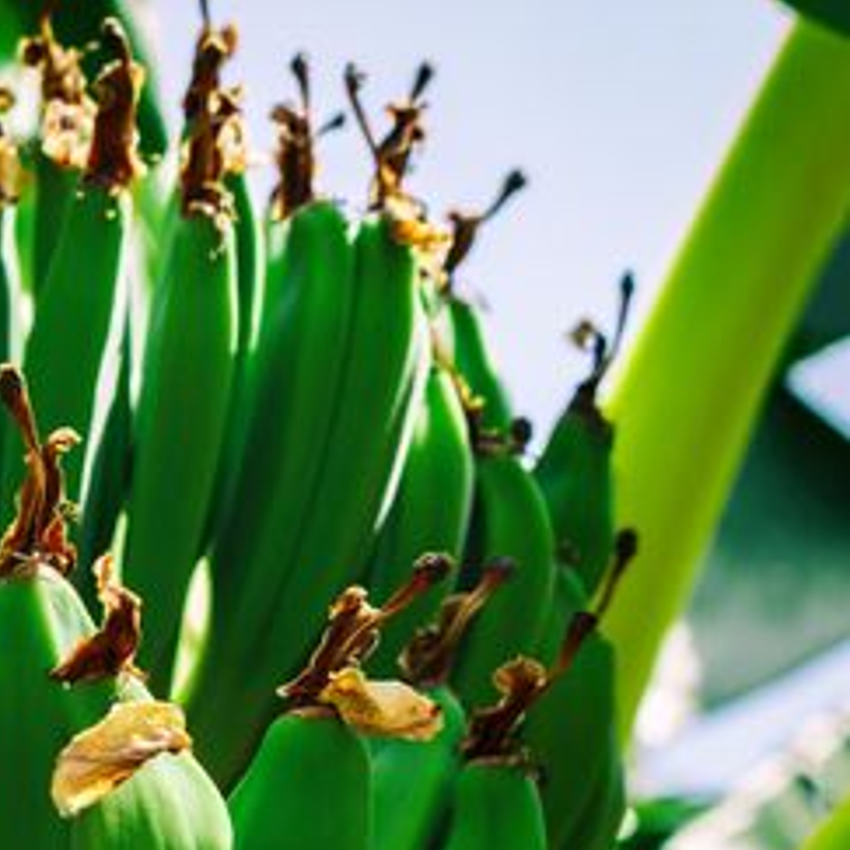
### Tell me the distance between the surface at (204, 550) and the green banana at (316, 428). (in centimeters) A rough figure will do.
roughly 4 cm

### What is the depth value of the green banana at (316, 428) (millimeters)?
It's about 835 mm away.

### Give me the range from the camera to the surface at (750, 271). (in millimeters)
Looks like 941 mm.

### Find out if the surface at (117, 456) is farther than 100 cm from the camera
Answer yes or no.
no

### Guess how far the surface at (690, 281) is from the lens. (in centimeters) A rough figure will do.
It's 94 cm away.

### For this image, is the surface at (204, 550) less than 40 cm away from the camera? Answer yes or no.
no

